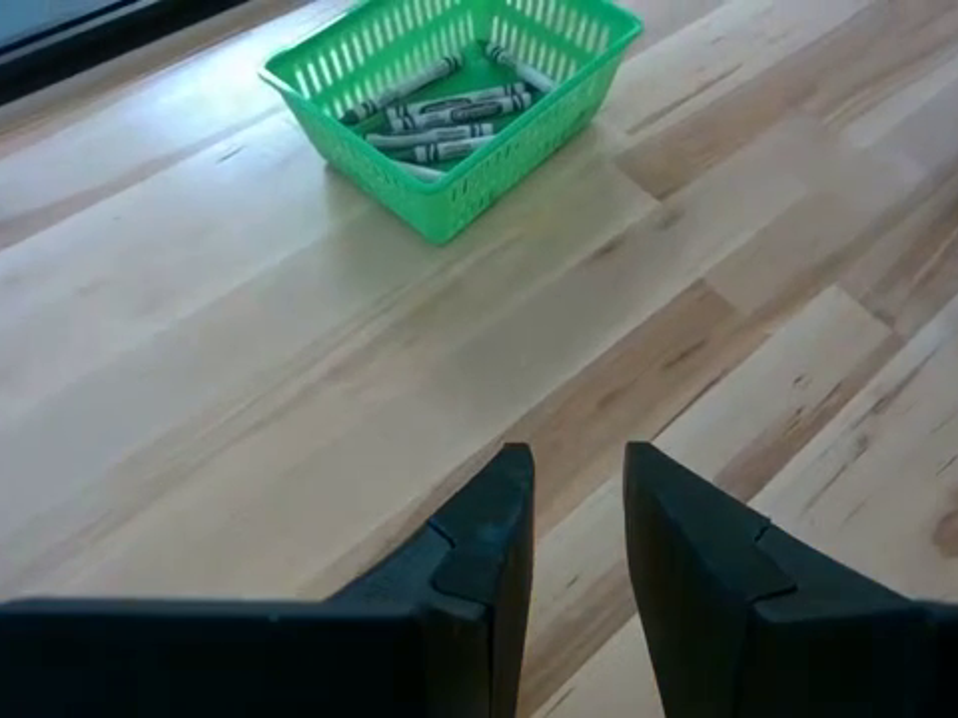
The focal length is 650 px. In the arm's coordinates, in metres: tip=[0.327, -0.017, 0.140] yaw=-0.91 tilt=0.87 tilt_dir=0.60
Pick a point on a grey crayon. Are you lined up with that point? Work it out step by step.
Grey crayon: pixel (372, 106)
Spot straight below the gripper: (528, 618)
Error right in the picture: about -0.083 m
Error up in the picture: about 0.253 m
Picture right, in the arm's axes = (cos(yaw), sin(yaw)) = (cos(-0.91), sin(-0.91)) = (0.614, -0.790)
Picture up, in the arm's axes = (-sin(yaw), cos(yaw)) = (0.790, 0.614)
Move = error right * picture right + error up * picture up = -0.083 * (0.614, -0.790) + 0.253 * (0.790, 0.614) = (0.149, 0.221) m
Target = tip + move = (0.327, -0.017) + (0.149, 0.221) = (0.476, 0.204) m
Distance to move = sqrt(0.149^2 + 0.221^2) = 0.267 m
Lined up (within 0.02 m)? 0.267 >= 0.02, so no
